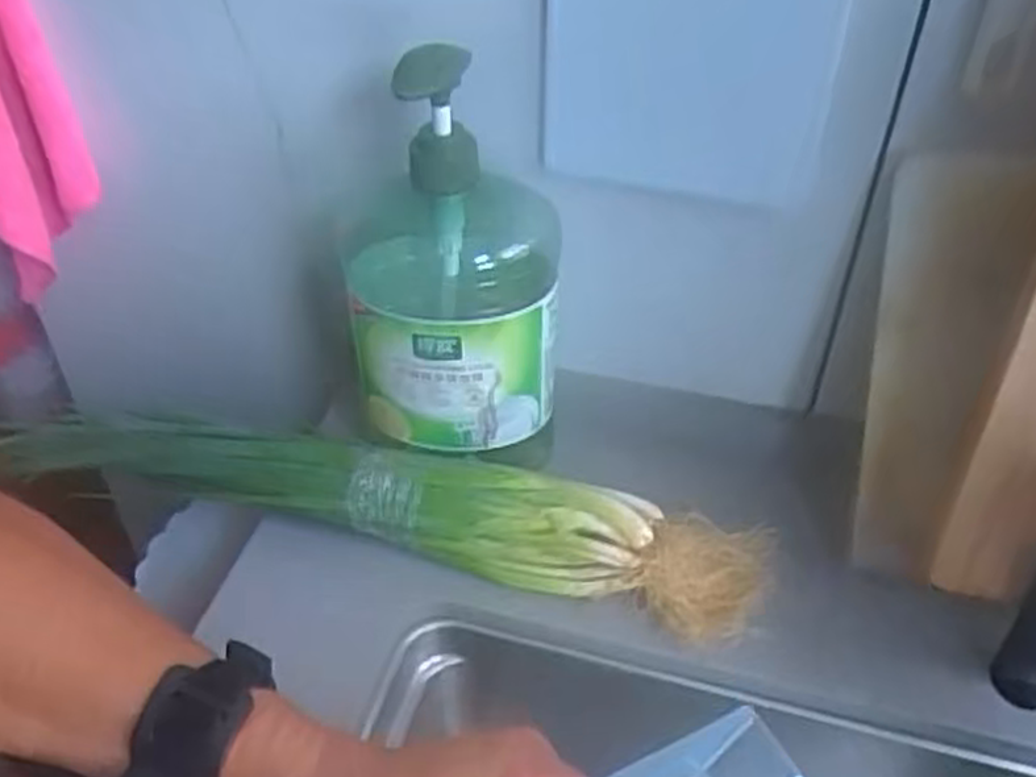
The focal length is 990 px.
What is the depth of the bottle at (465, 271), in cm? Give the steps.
Edge pixels: (450, 43), (450, 452)
Real size ≈ 23.3 cm
Size in the image = 452 − 43 = 409 px
Depth = focal length × real size ÷ size in the image = 990 × 23.3 ÷ 409 = 56.4 cm
